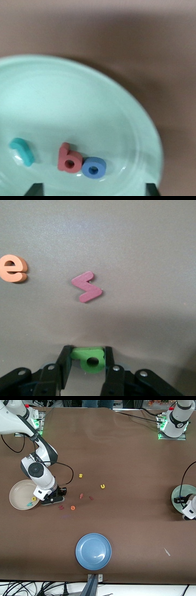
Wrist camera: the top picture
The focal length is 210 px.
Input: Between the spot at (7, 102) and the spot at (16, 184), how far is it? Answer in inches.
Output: 3.9
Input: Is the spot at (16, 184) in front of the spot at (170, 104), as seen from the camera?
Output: no
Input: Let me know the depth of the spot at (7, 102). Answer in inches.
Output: 7.4
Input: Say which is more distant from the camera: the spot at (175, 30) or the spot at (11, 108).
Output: spot at (11, 108)
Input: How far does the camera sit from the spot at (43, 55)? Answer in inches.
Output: 6.8
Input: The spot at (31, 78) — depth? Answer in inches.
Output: 6.8
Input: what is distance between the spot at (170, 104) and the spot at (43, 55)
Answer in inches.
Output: 4.4
